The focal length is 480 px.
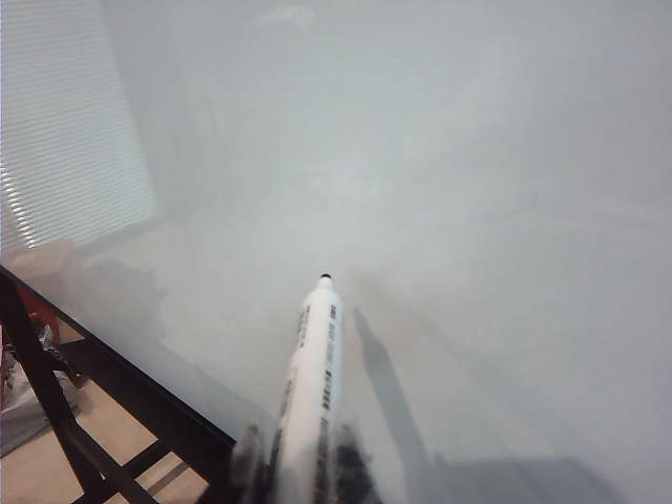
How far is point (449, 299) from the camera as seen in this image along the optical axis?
191 millimetres

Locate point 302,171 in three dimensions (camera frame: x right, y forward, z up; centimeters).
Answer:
(-1.8, 22.3, 3.7)

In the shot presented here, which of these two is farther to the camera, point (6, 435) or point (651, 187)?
point (6, 435)

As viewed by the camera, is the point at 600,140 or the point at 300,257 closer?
the point at 600,140

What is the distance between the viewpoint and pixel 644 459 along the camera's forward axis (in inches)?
6.25

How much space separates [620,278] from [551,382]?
0.05m

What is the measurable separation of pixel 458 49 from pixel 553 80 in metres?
0.03

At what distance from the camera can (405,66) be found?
0.17 metres

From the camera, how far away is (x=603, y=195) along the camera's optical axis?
0.14 m

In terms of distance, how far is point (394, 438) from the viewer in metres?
0.25

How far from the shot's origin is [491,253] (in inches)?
6.64

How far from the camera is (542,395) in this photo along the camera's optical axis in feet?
0.58

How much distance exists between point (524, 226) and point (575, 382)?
5.8cm

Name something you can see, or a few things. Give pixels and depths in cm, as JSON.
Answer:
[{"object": "pen", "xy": [314, 366], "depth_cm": 12.3}, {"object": "whiteboard", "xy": [474, 158], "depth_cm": 15.9}]

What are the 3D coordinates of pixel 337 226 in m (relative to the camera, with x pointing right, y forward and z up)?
(-0.002, 0.220, 0.011)

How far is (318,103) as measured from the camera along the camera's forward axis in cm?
20.1

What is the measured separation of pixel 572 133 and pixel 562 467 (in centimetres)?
12.7
